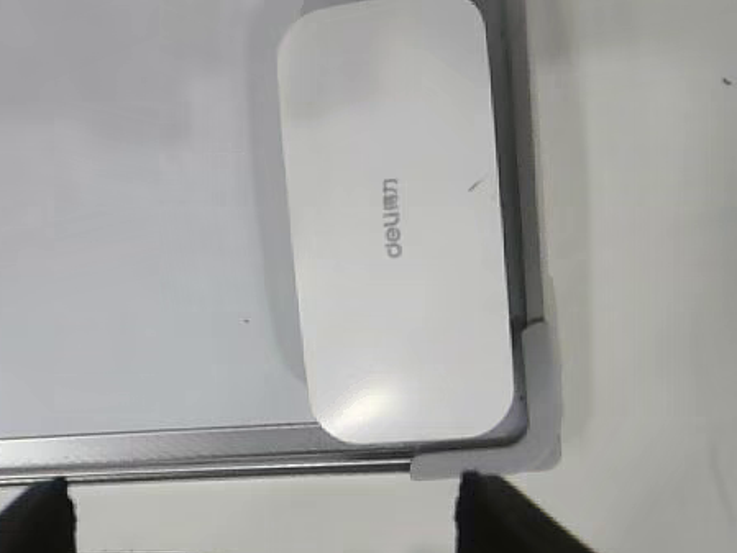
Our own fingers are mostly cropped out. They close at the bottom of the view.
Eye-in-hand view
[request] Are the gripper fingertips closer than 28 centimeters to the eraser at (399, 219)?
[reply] Yes.
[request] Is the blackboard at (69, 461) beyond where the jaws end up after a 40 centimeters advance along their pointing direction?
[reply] No.
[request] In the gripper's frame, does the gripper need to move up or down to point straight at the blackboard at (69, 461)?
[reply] Down.
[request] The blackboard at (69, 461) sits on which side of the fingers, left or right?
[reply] Left.
